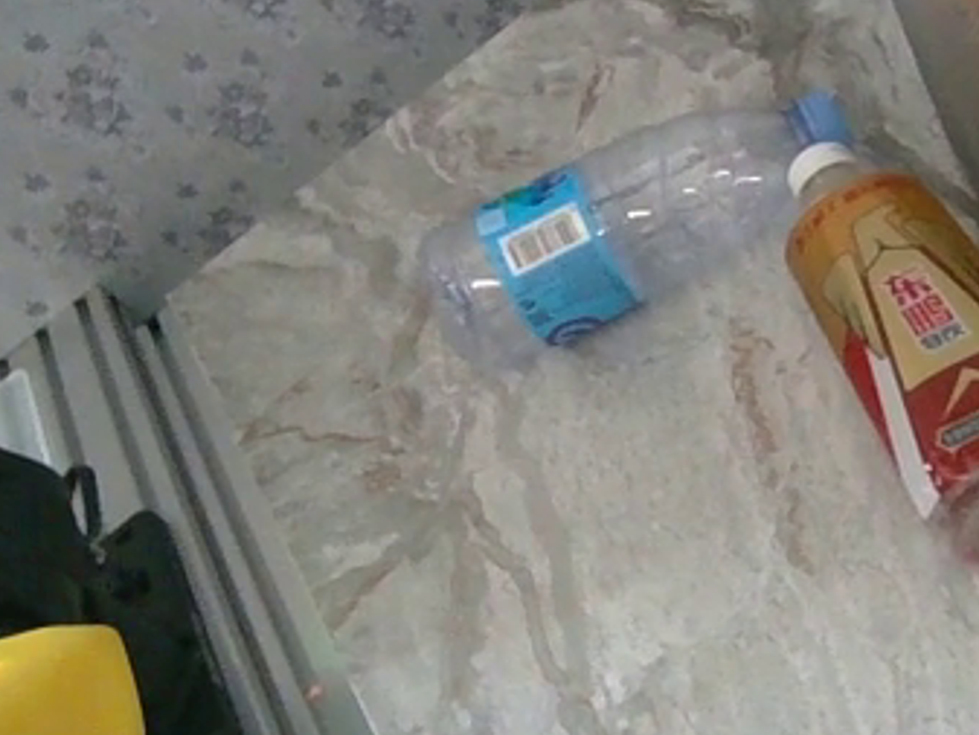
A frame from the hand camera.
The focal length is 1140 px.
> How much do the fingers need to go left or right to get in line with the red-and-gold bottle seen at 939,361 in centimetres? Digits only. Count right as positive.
+9.3
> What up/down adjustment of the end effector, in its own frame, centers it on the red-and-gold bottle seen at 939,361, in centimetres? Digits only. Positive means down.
+11.9
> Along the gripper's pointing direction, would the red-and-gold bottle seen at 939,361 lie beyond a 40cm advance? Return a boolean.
False
